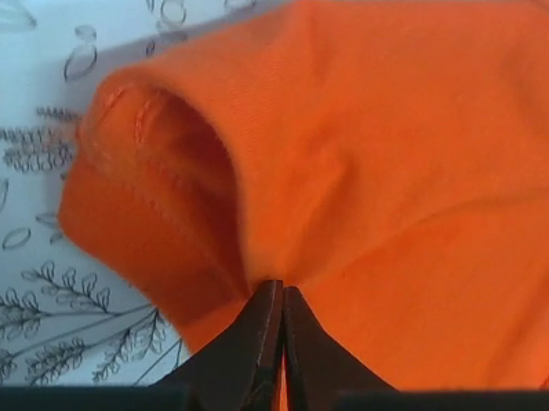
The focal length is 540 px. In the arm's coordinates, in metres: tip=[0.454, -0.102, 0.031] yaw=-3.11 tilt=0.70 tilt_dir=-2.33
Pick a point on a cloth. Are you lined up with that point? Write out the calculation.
Cloth: at (490, 184)
Where the gripper would land if lowered vertically: (260, 278)
Error right in the image ≈ 0.084 m
Error up in the image ≈ 0.017 m
Image right, in the arm's axes = (cos(yaw), sin(yaw)) = (cos(-3.11), sin(-3.11)) = (-1.000, -0.032)
Image up, in the arm's axes = (-sin(yaw), cos(yaw)) = (0.032, -1.000)
Move = error right × image right + error up × image up = 0.084 × (-1.000, -0.032) + 0.017 × (0.032, -1.000) = (-0.083, -0.020) m
Goal = tip + move = (0.454, -0.102) + (-0.083, -0.020) = (0.371, -0.122) m
Distance to move = √((-0.083)² + (-0.020)²) = 0.085 m
Lined up (within 0.02 m)? 0.085 ≥ 0.02, so no
